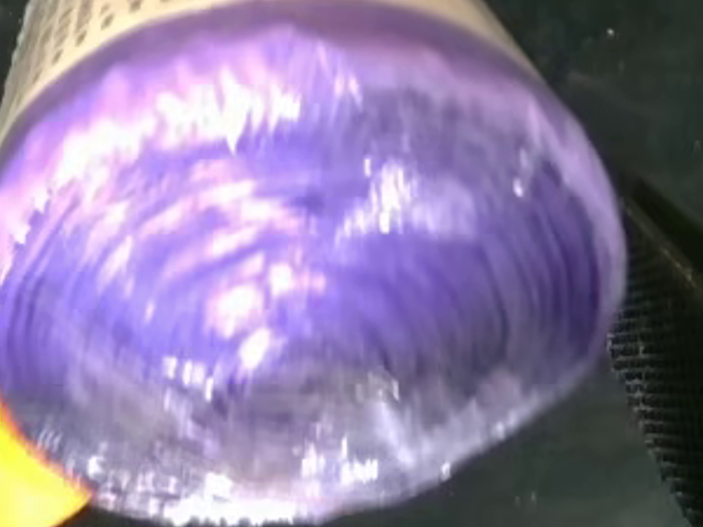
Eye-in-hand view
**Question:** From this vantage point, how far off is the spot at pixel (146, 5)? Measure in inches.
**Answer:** 2.3 in

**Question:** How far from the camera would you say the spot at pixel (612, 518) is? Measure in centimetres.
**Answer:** 35.8 cm

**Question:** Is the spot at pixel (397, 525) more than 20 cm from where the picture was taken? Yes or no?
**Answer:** yes

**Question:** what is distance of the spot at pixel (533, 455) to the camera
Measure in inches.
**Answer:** 12.2 in

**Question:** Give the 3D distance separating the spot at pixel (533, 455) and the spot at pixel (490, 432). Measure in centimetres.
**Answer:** 24.4 cm

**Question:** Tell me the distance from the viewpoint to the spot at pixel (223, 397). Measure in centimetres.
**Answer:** 6.7 cm

